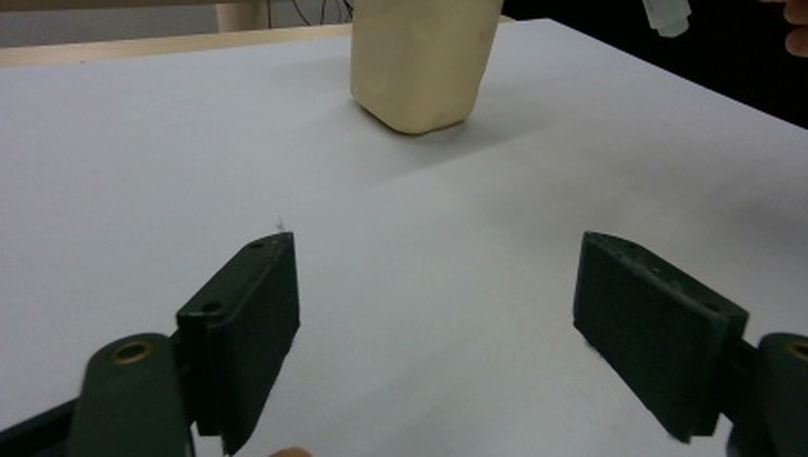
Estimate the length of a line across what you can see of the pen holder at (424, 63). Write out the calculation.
Physical size ≈ 9.9 cm
Edge pixels: (351, 67), (484, 67)
Size in the image = 484 − 351 = 133 px
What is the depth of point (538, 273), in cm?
23.0
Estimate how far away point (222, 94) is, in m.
0.33
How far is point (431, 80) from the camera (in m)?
0.28
